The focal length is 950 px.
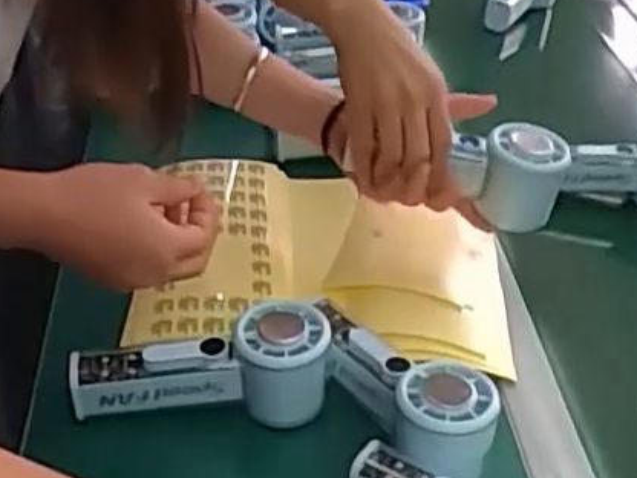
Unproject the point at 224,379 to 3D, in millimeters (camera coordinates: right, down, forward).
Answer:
(-56, 83, 571)

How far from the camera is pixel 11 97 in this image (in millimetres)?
863

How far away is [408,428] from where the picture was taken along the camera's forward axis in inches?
21.09

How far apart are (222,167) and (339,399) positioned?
9.54 inches

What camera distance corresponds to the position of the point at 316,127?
28.64 inches

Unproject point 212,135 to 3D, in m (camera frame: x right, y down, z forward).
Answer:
(-0.095, -0.092, 0.845)

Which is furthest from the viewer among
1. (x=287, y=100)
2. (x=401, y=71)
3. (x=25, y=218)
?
(x=287, y=100)

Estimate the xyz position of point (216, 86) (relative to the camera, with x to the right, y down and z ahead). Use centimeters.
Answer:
(-7.8, -11.7, 72.6)

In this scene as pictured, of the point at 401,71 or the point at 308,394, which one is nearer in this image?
the point at 308,394

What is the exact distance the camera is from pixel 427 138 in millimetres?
650

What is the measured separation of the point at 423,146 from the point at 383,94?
0.045 m

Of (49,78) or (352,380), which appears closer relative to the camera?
(352,380)

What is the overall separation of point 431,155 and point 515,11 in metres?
0.514

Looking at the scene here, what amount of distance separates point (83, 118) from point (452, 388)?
1.548 ft

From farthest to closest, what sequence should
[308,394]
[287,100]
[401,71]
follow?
1. [287,100]
2. [401,71]
3. [308,394]

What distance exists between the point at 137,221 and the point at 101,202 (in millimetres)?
23

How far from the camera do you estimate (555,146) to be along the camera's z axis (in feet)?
2.165

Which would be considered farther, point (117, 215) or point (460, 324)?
point (460, 324)

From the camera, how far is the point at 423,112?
641 millimetres

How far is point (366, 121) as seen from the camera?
25.73 inches

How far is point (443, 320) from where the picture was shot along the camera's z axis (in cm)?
66.7

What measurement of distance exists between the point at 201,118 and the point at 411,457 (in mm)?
399

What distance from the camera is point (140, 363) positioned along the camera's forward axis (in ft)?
1.870
